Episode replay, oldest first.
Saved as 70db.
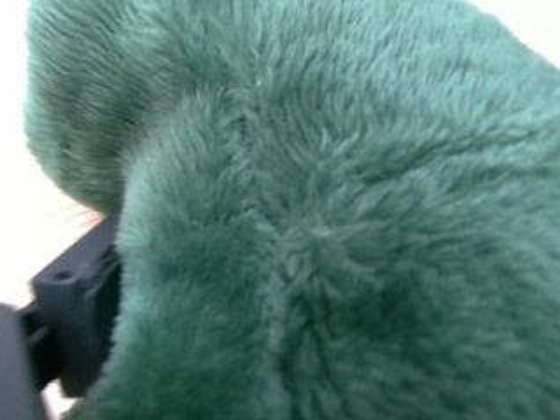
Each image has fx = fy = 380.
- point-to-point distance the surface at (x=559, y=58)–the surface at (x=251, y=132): 0.128 m.
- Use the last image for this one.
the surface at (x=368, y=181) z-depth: 0.060 m.
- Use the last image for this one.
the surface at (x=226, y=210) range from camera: 0.064 m.
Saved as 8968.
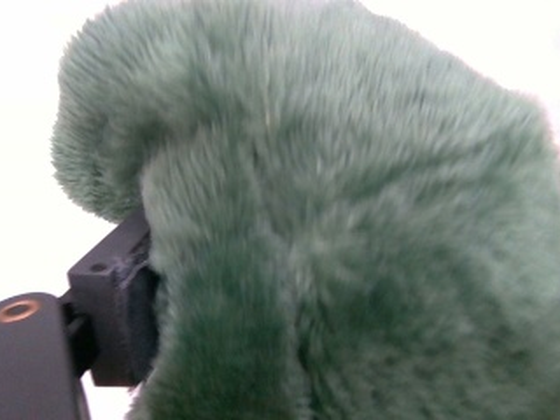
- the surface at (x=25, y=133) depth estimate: 0.171 m.
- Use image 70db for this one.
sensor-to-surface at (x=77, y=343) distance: 0.071 m.
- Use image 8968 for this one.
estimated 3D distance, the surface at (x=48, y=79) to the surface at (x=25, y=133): 0.029 m.
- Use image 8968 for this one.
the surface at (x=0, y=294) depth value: 0.143 m.
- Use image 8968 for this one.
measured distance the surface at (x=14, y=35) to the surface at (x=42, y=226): 0.105 m.
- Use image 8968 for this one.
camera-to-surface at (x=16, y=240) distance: 0.152 m.
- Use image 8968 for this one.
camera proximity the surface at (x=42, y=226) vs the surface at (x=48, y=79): The surface at (x=42, y=226).
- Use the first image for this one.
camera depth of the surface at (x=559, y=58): 0.128 m.
